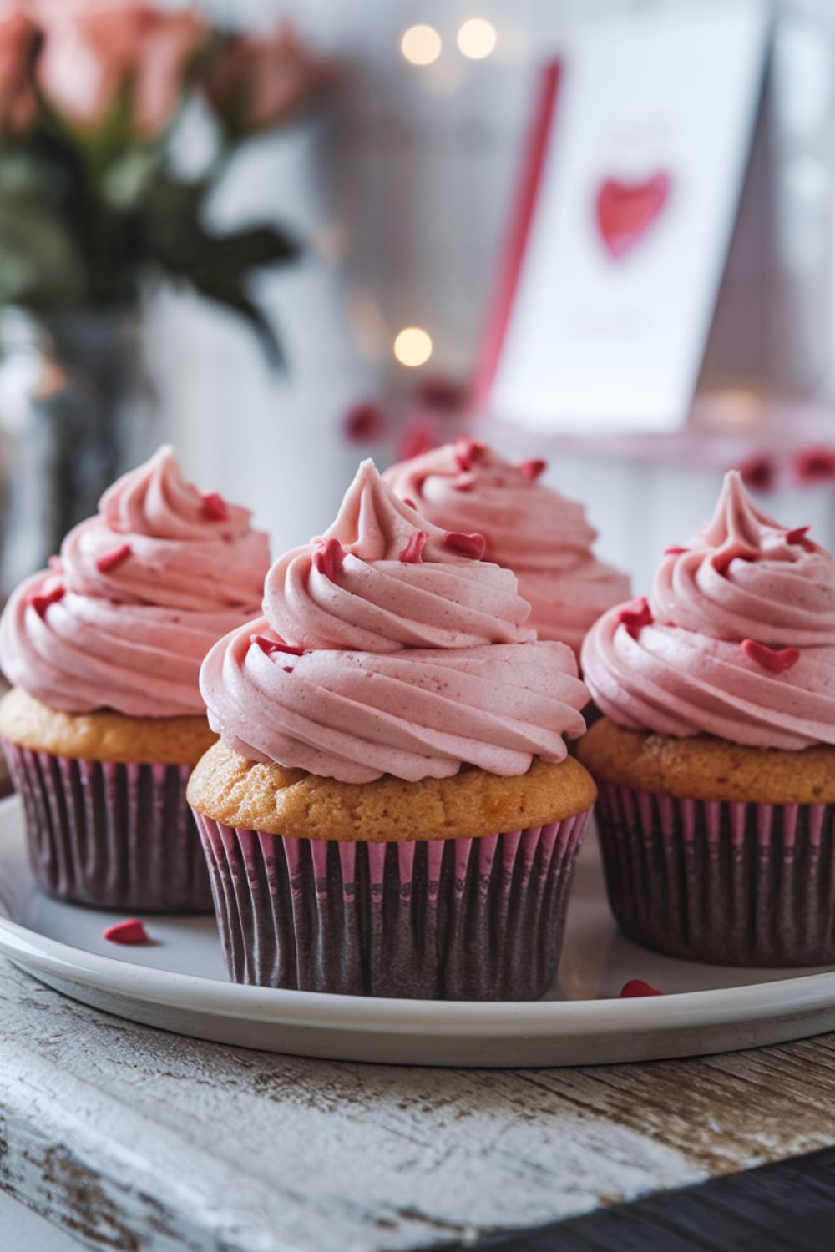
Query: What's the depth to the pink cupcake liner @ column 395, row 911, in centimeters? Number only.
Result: 41.5
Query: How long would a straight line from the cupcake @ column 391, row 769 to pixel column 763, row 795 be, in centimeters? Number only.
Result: 7.2
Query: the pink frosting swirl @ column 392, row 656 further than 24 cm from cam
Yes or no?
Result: Yes
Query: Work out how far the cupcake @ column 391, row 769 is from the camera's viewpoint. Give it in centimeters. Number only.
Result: 40.8
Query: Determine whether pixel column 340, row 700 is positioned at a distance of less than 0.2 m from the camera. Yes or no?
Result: No
